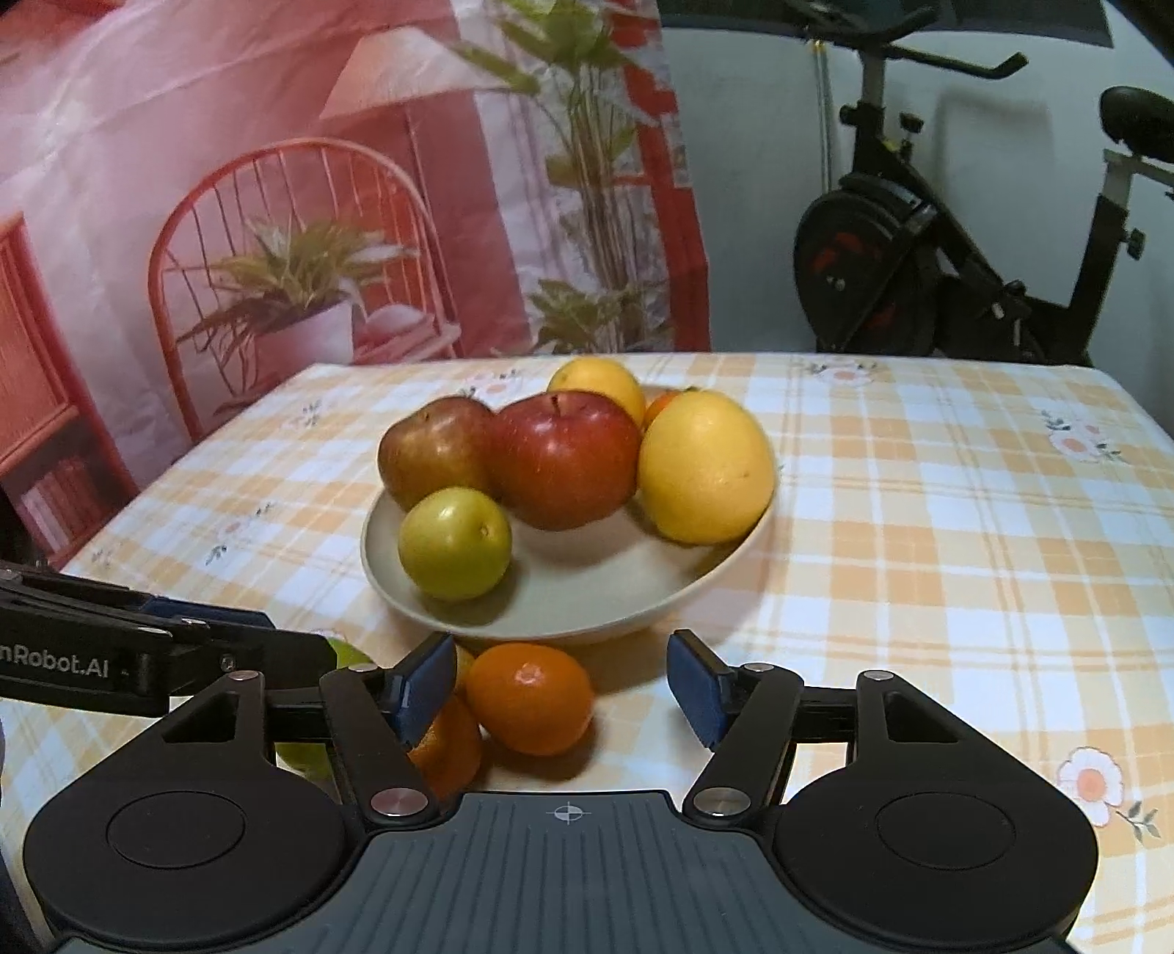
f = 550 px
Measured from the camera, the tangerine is 15.6 centimeters away.
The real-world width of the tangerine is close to 4.1 centimeters.
